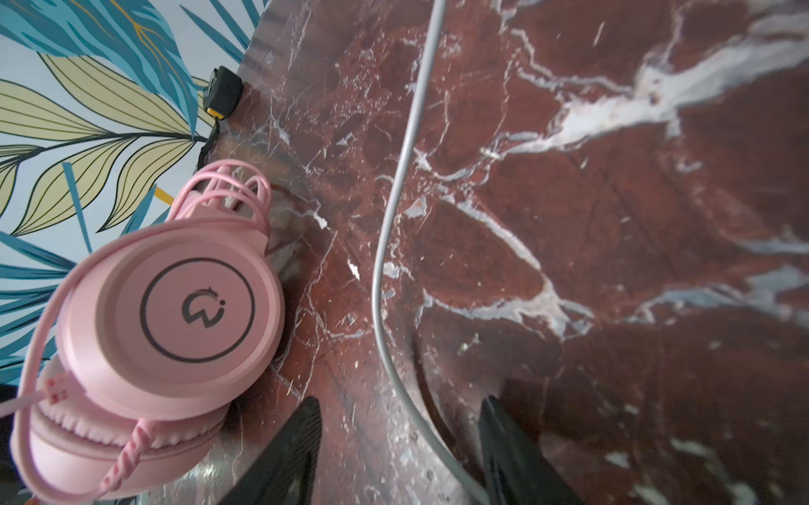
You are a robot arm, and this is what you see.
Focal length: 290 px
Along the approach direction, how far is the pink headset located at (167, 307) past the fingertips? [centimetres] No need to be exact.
5 cm
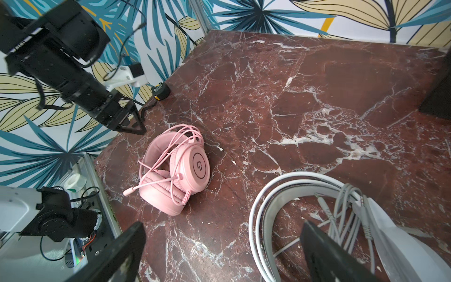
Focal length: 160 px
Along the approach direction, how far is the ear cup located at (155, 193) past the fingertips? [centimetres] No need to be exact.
16 cm
